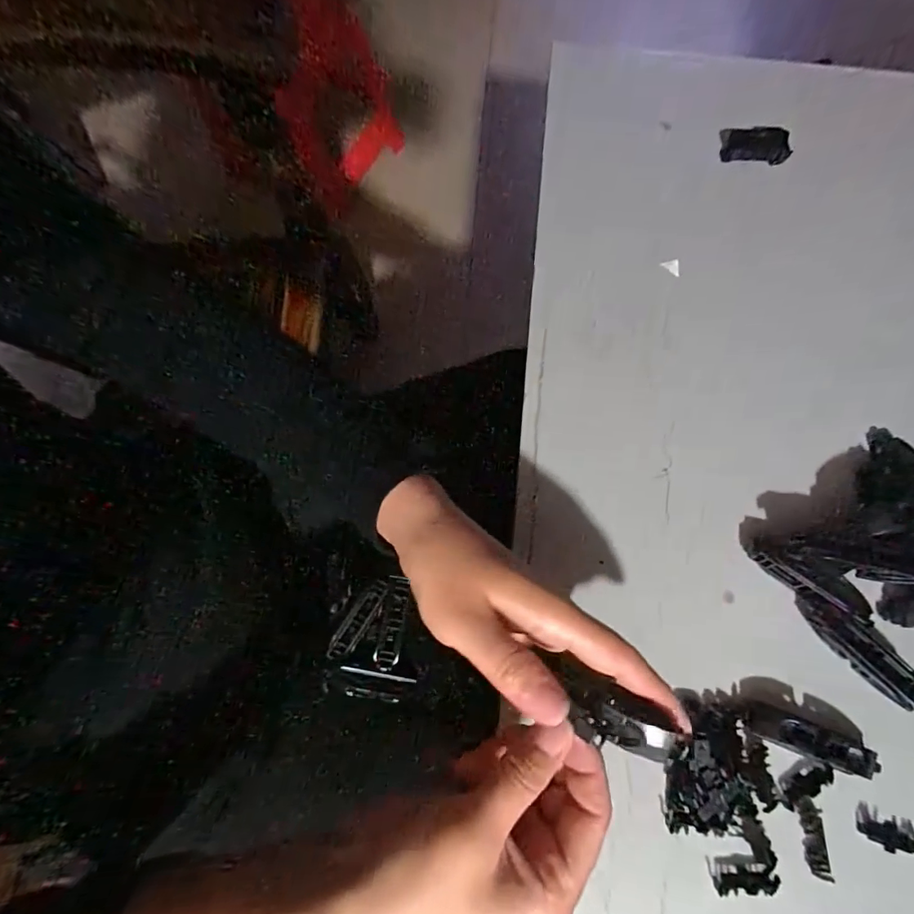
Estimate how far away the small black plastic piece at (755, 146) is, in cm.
35.8
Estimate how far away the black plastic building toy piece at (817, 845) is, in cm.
26.4
